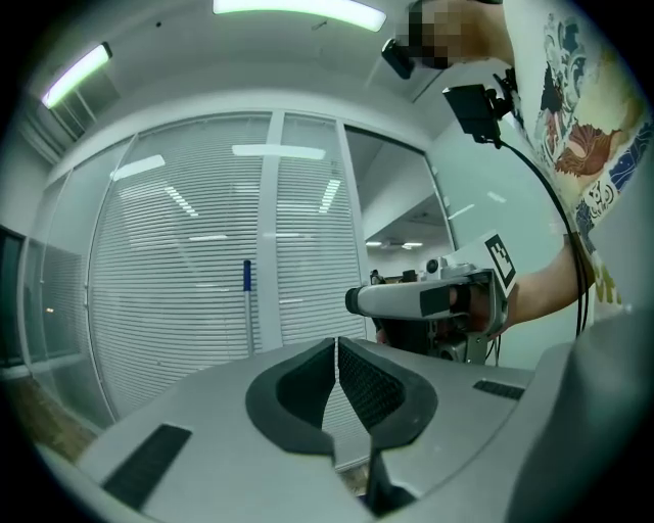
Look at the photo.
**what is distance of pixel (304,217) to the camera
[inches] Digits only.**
30.2

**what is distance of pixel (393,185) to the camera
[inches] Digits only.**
100.9

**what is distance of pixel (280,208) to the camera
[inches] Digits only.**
29.1

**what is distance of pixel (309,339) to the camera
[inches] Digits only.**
25.7

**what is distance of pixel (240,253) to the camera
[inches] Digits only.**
25.4

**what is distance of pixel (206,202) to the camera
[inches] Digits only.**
25.3

